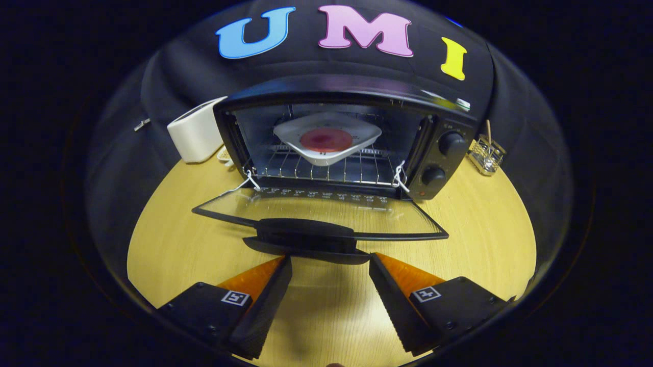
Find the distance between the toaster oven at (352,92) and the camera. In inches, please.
5.4 inches.
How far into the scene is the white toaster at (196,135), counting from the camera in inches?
11.5 inches.
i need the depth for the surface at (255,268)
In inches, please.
4.5 inches.
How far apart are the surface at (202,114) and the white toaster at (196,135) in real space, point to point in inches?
2.5 inches.
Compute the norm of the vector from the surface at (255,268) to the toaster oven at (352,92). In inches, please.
8.1 inches.
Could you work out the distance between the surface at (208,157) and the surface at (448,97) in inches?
38.3 inches.
